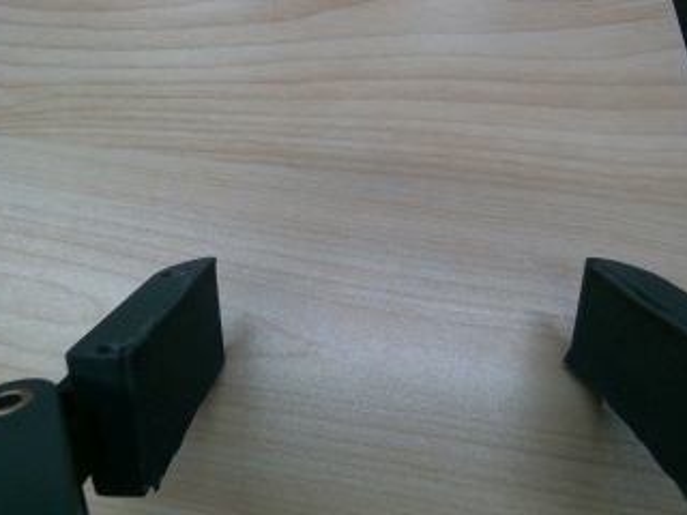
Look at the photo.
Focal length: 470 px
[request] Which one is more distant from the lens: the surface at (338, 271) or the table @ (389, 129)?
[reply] table @ (389, 129)
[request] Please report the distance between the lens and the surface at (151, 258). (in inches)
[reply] 5
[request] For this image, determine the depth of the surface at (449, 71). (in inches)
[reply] 6
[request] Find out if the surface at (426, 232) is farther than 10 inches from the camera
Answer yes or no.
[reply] no
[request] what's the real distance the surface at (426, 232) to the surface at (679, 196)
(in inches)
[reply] 3
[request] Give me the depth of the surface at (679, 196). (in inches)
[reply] 5
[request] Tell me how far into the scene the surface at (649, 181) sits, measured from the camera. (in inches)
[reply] 5
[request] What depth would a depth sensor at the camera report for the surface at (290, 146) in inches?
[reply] 5
